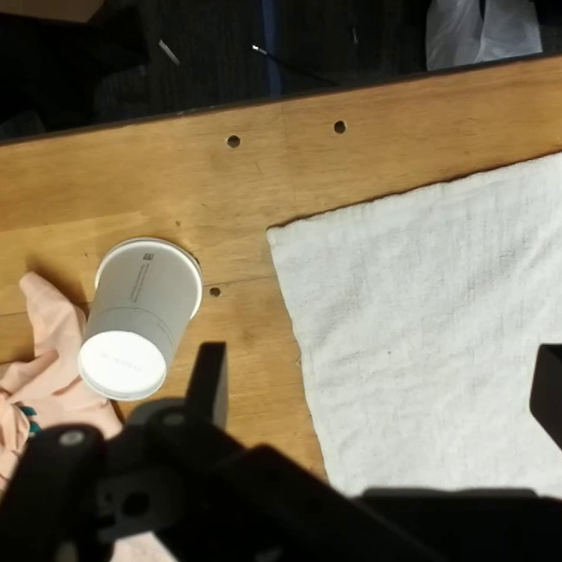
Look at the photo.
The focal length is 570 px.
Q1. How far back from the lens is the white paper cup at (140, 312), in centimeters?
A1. 39.7 centimeters.

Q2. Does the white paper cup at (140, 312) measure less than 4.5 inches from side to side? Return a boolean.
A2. True

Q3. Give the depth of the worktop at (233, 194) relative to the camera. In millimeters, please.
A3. Its depth is about 456 millimeters.

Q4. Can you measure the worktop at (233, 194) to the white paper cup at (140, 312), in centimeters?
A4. It comes to 12.4 centimeters.

